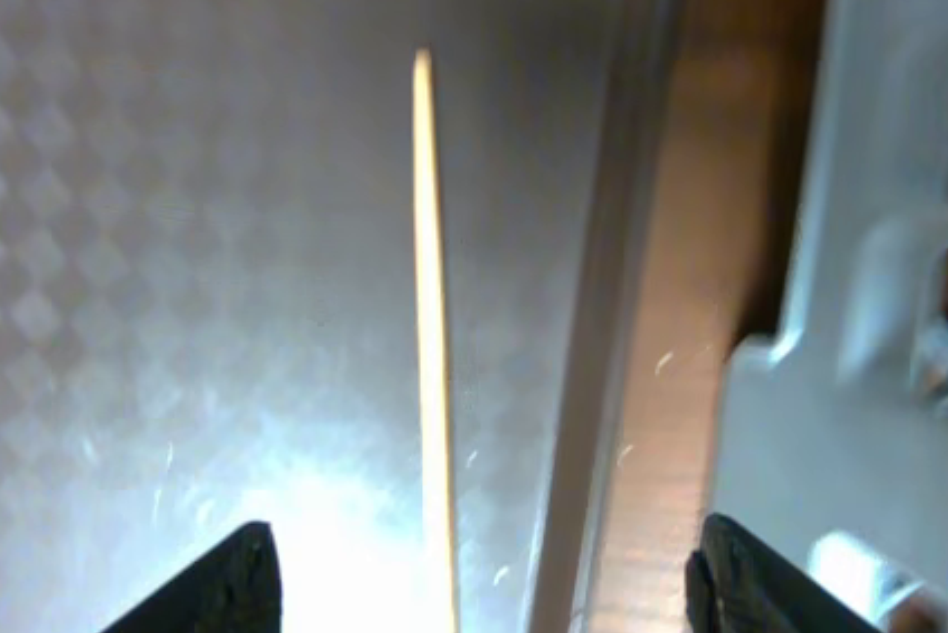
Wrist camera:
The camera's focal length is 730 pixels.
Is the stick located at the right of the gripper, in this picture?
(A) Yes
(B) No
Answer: (B)
